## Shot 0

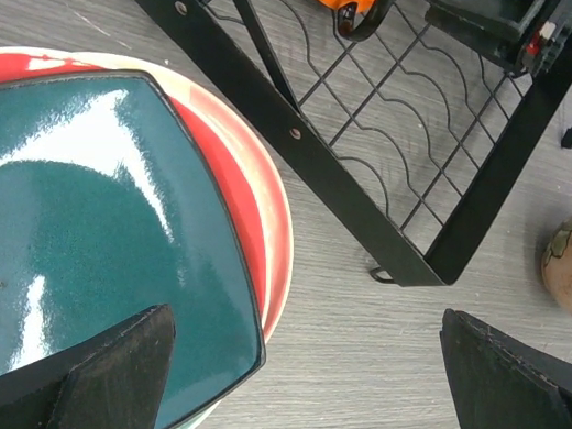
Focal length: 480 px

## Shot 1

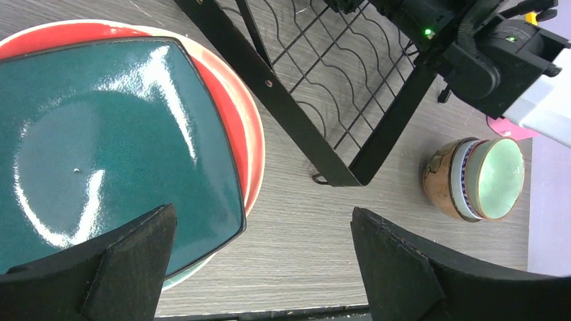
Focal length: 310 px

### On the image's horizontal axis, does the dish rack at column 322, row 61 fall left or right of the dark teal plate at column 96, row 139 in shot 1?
right

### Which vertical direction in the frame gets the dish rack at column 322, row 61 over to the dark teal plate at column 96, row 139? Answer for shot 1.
down

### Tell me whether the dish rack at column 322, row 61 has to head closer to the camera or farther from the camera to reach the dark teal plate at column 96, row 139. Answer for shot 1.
closer

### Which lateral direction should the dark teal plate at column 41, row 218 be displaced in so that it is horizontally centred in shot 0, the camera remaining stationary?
right

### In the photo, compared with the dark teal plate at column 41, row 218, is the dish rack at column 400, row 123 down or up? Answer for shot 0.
up

